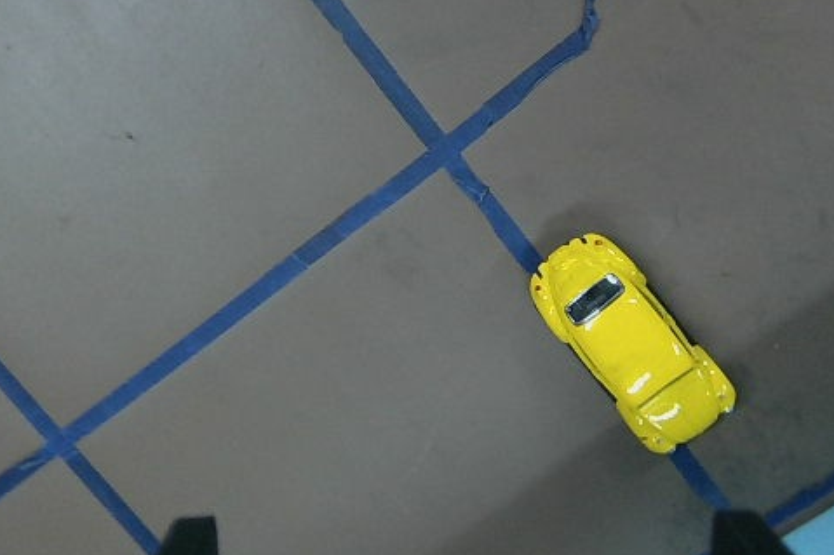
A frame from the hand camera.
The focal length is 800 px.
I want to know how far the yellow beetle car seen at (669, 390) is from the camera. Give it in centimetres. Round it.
About 33 cm.

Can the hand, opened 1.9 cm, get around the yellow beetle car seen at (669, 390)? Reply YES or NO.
NO.

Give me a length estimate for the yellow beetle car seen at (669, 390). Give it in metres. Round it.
About 0.10 m.

